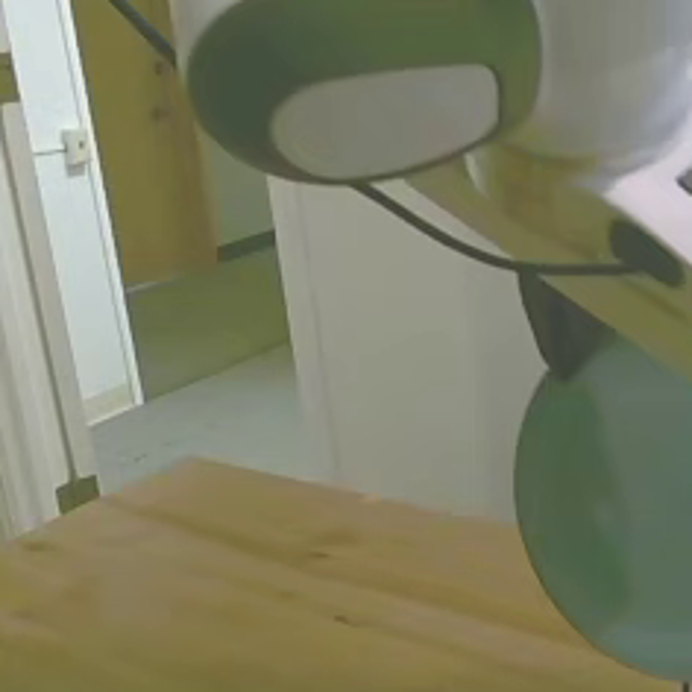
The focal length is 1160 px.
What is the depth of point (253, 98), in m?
0.344
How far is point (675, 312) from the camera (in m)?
0.458
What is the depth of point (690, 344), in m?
0.465
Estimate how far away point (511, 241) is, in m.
0.519
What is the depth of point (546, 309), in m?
0.556
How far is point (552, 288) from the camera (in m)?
0.537
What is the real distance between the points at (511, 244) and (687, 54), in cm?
14.7
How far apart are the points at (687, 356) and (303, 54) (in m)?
0.225
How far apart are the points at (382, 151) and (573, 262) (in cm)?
15.4
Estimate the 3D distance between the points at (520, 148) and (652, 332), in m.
0.117
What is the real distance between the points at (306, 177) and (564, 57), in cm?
8.9
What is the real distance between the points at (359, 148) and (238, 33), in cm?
5.3
